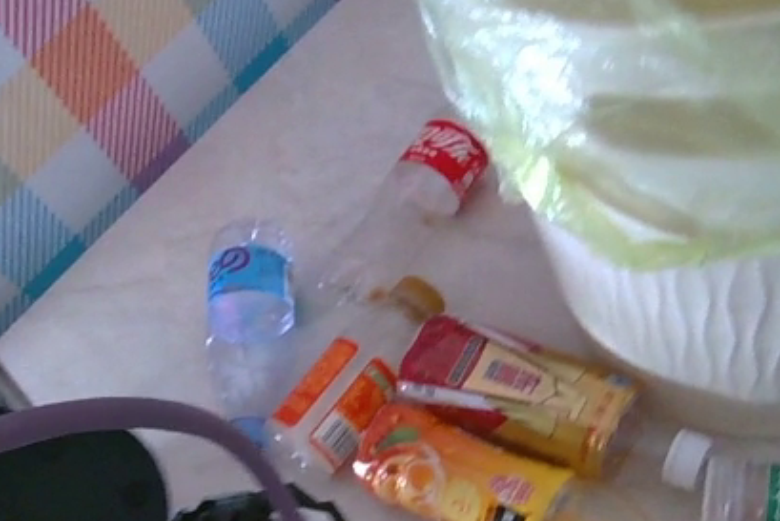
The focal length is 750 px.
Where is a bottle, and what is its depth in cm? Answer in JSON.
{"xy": [323, 415], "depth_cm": 49.3}
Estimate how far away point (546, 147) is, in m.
0.273
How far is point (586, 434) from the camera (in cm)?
41.1
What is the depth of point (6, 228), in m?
0.798
